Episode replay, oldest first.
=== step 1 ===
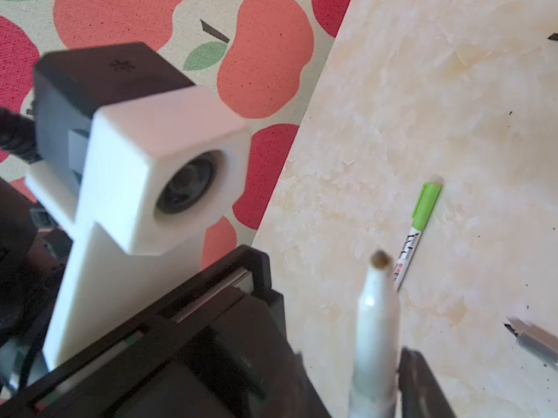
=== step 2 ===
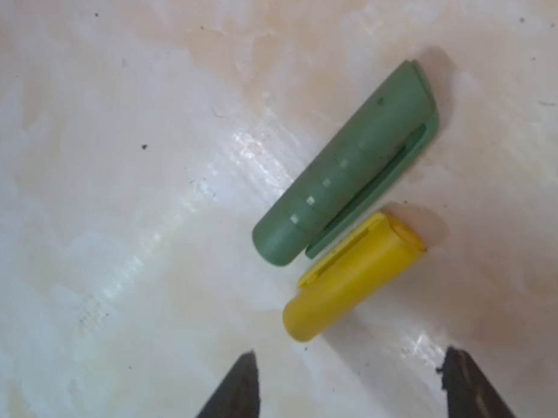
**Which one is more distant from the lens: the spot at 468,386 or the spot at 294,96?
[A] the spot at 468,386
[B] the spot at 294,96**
B

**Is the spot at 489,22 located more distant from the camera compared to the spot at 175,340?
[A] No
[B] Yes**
A

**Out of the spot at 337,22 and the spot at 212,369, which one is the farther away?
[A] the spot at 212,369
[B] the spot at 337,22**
A

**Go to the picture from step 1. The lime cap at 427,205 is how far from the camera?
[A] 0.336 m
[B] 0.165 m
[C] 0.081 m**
A

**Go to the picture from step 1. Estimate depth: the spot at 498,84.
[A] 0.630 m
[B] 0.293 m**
B

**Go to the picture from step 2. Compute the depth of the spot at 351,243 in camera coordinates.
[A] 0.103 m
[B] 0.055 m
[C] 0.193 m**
A

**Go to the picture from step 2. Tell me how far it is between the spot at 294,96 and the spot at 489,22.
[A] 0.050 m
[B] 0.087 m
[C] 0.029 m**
A

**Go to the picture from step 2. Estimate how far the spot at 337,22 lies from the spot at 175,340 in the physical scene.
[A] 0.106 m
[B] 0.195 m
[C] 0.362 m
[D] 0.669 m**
A

